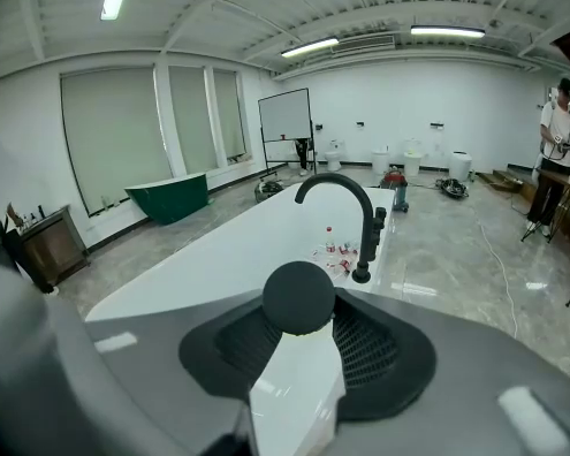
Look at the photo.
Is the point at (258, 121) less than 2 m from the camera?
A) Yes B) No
B
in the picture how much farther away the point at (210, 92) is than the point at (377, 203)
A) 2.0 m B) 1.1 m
A
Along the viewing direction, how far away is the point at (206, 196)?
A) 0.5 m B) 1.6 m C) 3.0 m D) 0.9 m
C
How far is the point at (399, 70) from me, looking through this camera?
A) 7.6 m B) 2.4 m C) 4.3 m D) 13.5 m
B
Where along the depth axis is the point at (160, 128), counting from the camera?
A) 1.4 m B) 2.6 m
B
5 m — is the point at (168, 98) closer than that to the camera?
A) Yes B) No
A
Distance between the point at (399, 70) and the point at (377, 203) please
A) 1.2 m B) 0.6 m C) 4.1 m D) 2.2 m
C
